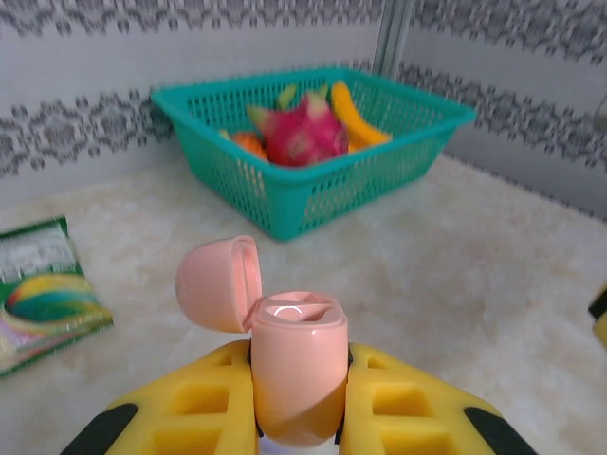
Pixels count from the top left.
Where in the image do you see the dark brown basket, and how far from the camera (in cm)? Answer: I can't see the dark brown basket here.
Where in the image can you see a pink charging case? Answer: 296,370
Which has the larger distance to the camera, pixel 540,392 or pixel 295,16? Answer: Pixel 295,16 is the more distant one.
